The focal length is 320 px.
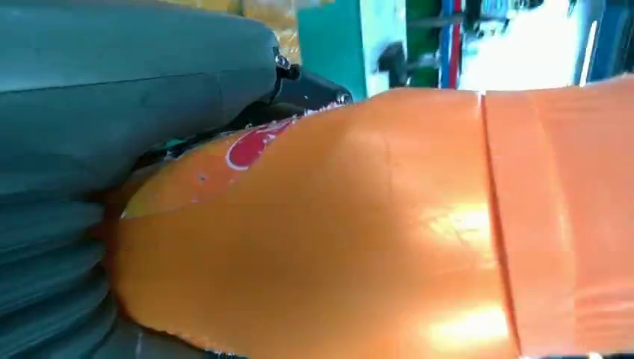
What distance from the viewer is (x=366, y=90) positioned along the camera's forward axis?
849 mm

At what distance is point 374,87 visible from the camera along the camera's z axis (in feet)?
2.845
